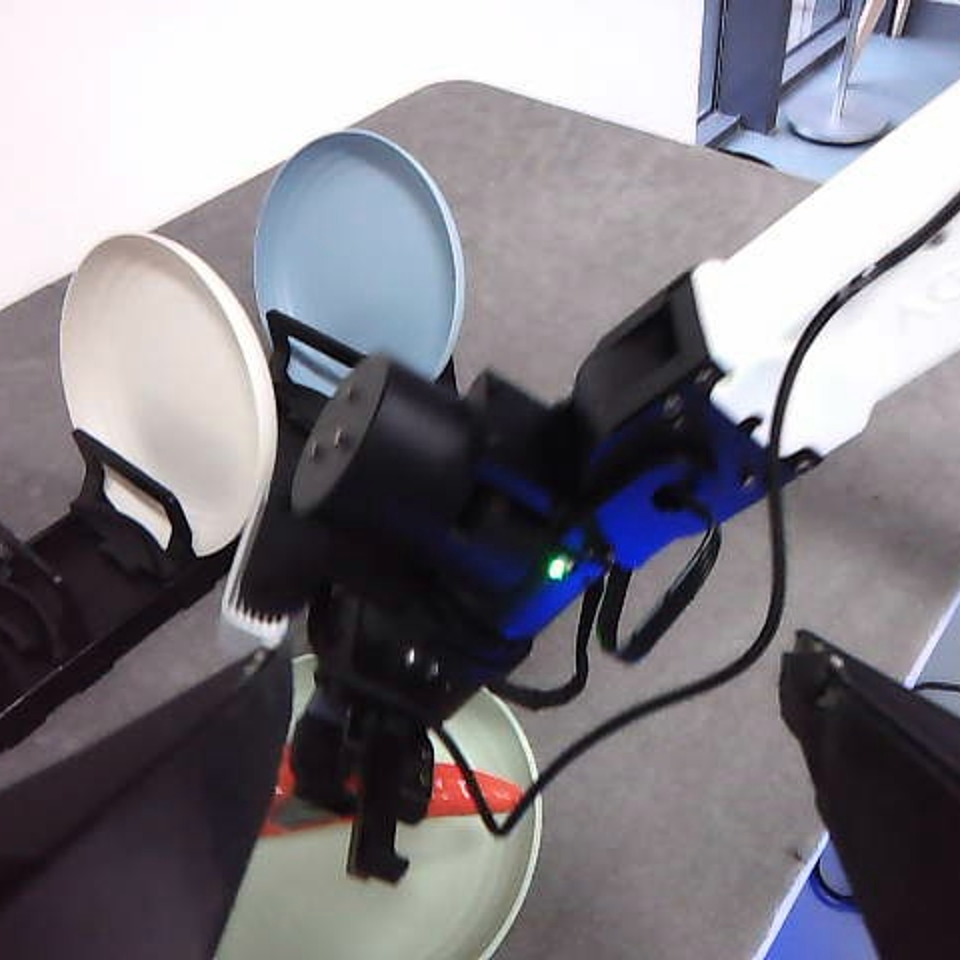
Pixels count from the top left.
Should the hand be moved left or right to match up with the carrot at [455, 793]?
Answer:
left
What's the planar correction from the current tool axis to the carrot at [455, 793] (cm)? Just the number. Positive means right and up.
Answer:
-4.3, -23.7
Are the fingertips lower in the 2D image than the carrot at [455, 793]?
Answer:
no
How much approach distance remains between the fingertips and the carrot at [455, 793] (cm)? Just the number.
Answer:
26.1
